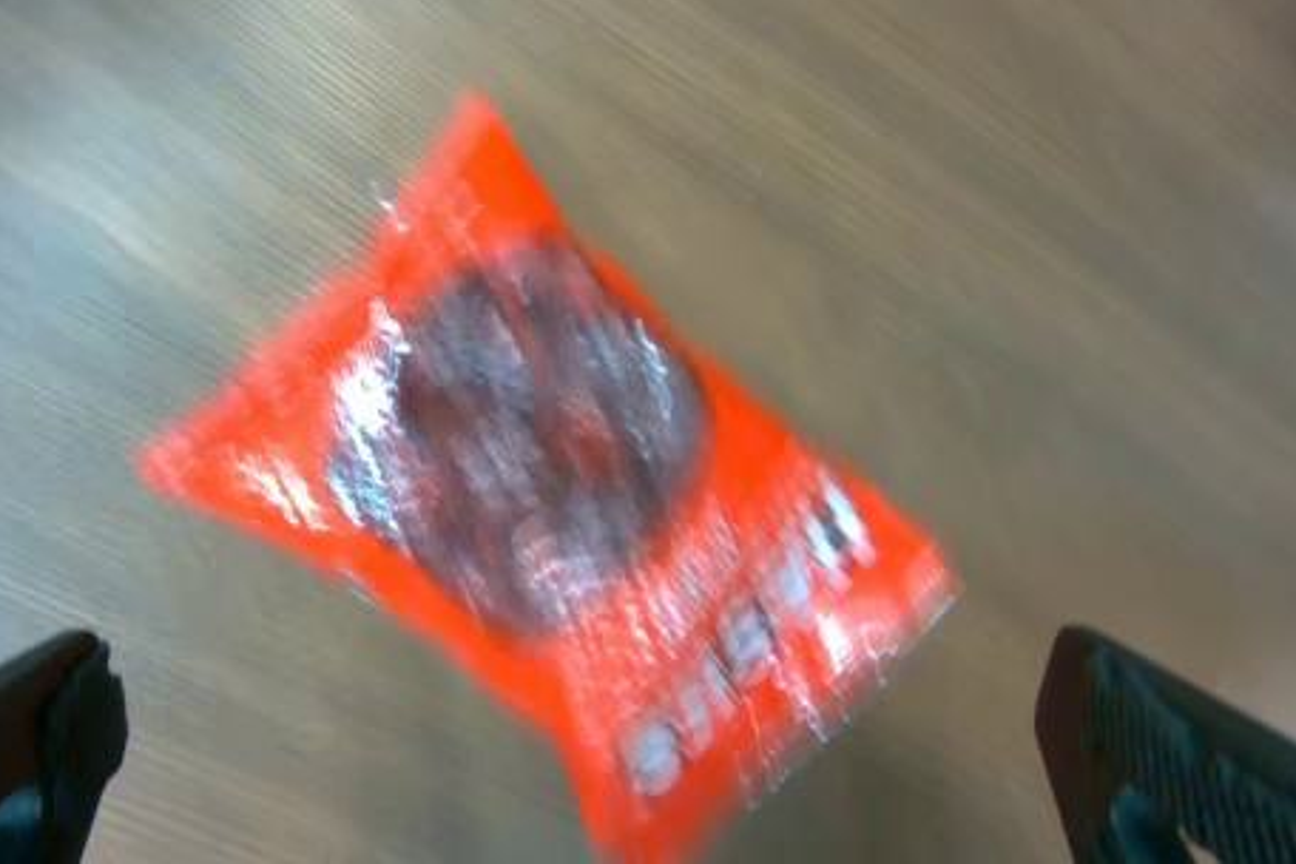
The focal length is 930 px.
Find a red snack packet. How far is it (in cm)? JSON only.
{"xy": [476, 439], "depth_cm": 23.4}
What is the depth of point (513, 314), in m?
0.24
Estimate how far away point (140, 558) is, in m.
0.22
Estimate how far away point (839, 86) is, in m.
0.26
